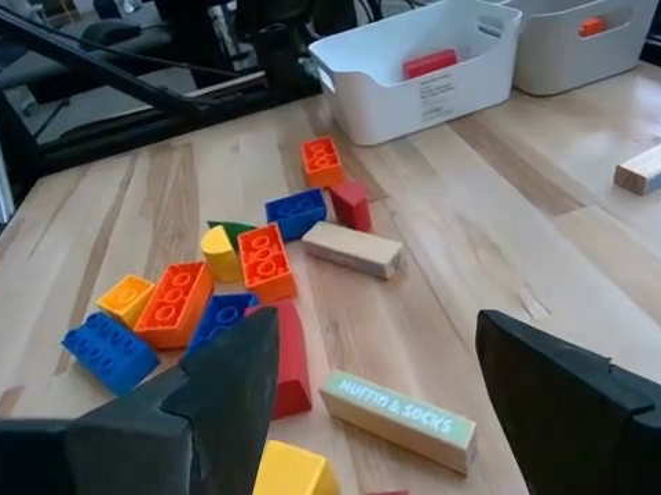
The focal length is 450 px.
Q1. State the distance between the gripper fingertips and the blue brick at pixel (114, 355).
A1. 8.9 inches

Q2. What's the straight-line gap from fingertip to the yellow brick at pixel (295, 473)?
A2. 4.3 inches

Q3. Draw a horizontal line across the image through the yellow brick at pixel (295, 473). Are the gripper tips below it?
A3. no

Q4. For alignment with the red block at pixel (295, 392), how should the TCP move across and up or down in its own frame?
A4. left: 1.3 inches, down: 3.7 inches

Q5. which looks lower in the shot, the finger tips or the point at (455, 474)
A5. the point at (455, 474)

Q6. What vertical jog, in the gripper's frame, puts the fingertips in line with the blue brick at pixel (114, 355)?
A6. down: 4.0 inches

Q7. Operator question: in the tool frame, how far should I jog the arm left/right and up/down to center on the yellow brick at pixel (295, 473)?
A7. left: 1.1 inches, down: 3.8 inches

